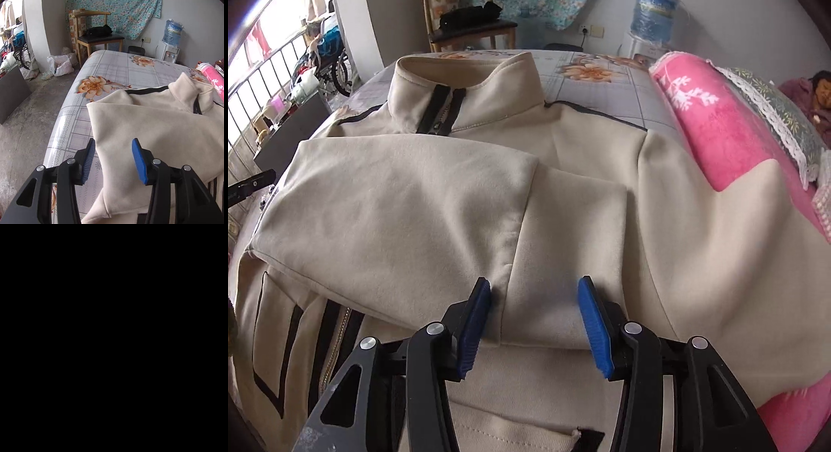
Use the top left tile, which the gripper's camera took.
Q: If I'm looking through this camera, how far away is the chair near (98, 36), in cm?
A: It's roughly 82 centimetres from the lens.
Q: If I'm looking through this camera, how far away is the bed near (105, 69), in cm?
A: It's roughly 31 centimetres from the lens.
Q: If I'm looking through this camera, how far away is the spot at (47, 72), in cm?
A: It's roughly 112 centimetres from the lens.
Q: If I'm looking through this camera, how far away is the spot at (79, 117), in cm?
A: It's roughly 20 centimetres from the lens.
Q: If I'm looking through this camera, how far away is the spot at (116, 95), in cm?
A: It's roughly 21 centimetres from the lens.
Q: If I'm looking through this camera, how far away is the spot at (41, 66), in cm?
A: It's roughly 110 centimetres from the lens.
